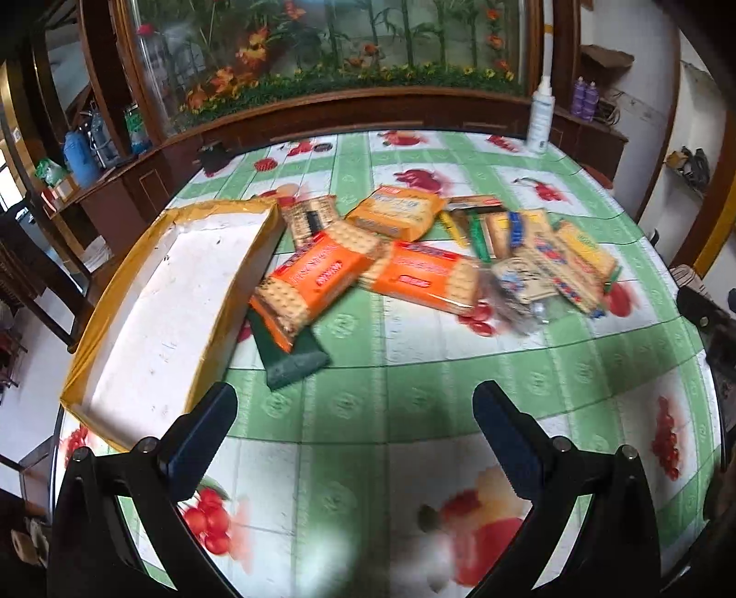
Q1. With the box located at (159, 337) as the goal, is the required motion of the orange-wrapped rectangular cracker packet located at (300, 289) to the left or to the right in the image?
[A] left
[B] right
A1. A

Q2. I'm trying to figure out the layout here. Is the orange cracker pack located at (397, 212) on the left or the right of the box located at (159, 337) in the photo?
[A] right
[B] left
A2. A

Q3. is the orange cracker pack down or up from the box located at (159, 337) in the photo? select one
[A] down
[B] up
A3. B

